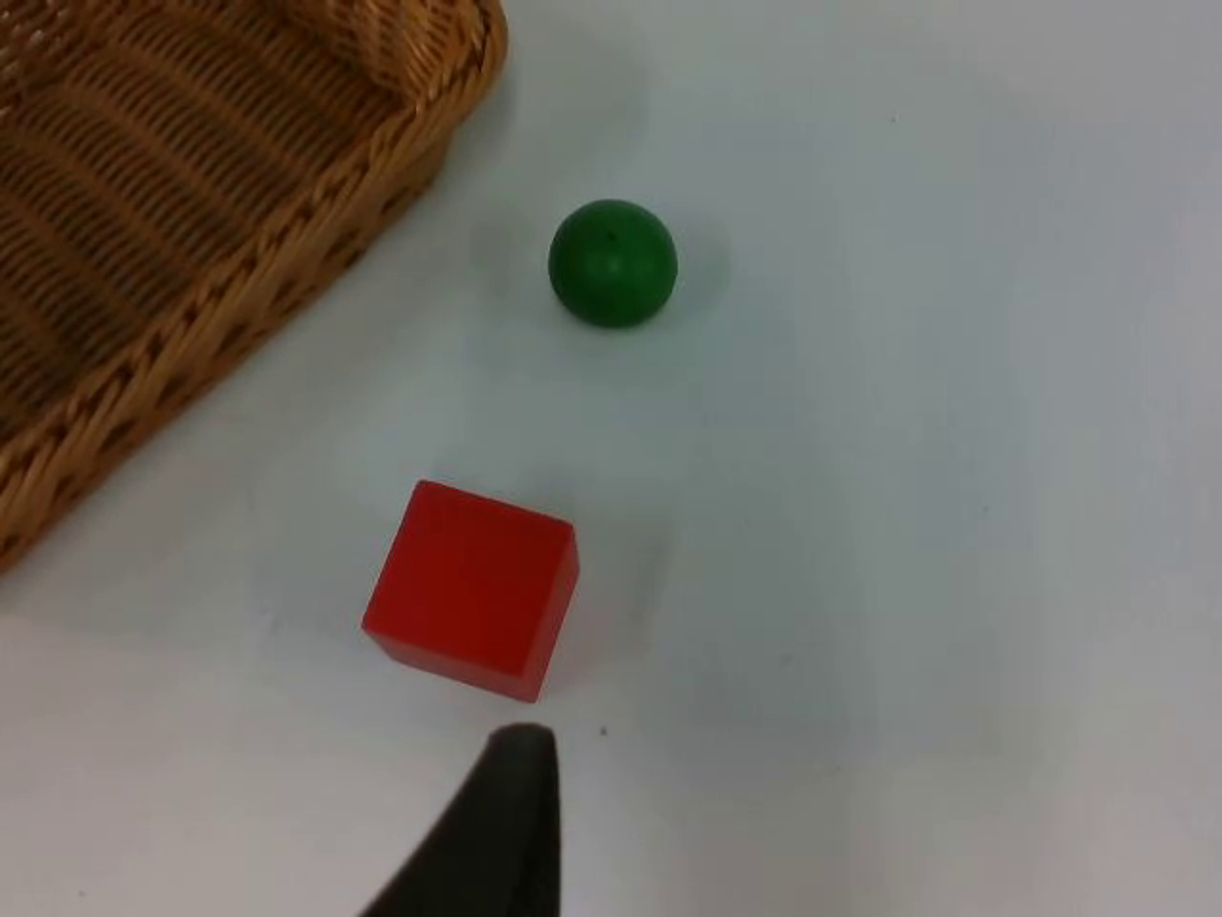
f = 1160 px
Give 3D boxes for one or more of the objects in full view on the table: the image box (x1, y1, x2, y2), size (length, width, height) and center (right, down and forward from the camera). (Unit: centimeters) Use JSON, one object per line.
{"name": "green ball", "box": [548, 201, 678, 329], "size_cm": [4.0, 3.9, 4.0], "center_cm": [0.1, -6.2, 40.9]}

